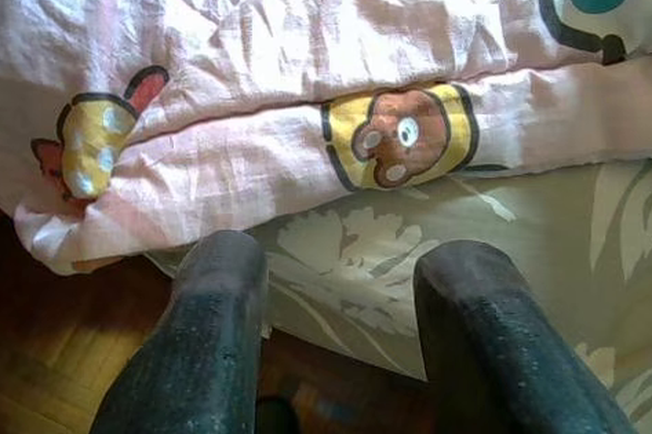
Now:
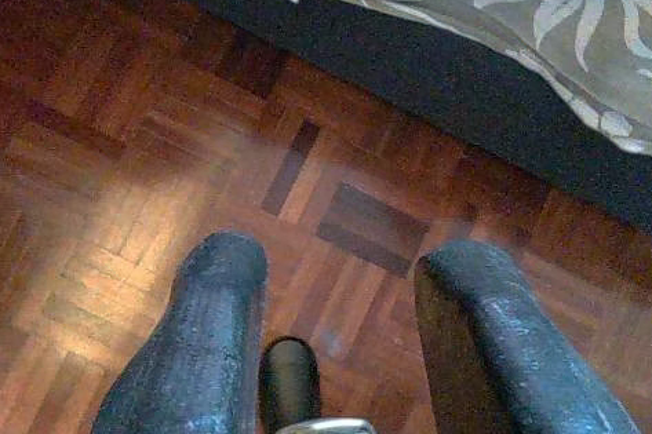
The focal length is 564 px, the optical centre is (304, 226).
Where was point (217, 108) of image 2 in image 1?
hidden
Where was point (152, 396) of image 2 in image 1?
on the gripper
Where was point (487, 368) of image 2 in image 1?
on the gripper
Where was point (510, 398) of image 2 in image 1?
on the gripper
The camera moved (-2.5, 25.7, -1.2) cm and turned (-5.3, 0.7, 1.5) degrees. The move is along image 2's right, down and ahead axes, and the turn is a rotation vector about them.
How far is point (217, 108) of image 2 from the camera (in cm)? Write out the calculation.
Same point in image 1: hidden, so can't triangulate
Depth ≈ 70.8 cm
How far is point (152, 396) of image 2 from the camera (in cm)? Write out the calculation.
Same point in image 1: it moves with the camera, so can't triangulate
Depth ≈ 5.9 cm
